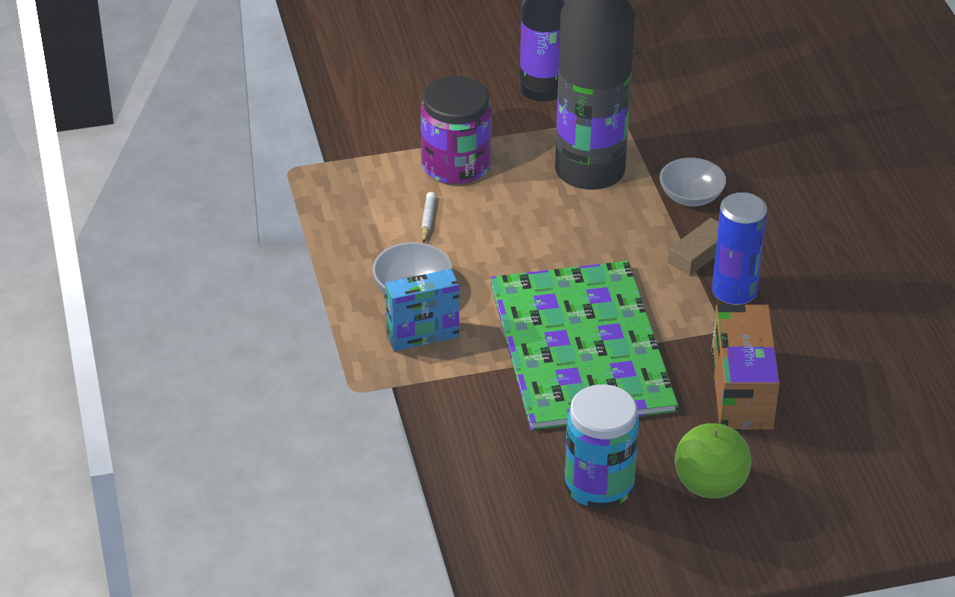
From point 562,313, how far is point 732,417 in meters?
0.253

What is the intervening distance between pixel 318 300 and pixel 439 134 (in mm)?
1089

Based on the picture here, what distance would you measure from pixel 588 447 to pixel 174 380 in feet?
4.733

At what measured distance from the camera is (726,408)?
248.8 centimetres

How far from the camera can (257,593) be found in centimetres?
334.3

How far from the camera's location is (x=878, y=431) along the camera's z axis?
98.80 inches

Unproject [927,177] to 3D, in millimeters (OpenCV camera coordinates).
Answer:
(562, -151, 2835)

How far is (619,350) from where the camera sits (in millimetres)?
2586

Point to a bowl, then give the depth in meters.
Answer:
(692,181), 2.819 meters

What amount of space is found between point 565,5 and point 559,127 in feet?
0.560

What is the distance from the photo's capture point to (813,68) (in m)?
3.000

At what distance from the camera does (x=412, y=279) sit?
2.567 m

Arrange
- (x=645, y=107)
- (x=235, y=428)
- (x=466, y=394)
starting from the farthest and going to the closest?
(x=235, y=428)
(x=645, y=107)
(x=466, y=394)

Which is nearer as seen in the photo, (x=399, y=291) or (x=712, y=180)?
(x=399, y=291)

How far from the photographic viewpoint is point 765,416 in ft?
8.191

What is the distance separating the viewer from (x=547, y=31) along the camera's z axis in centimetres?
287.0

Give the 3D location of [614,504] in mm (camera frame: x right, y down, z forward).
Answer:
(146, 219, 2417)

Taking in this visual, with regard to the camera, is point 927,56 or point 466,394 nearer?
point 466,394

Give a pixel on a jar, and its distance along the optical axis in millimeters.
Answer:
(601, 446), 2352 millimeters
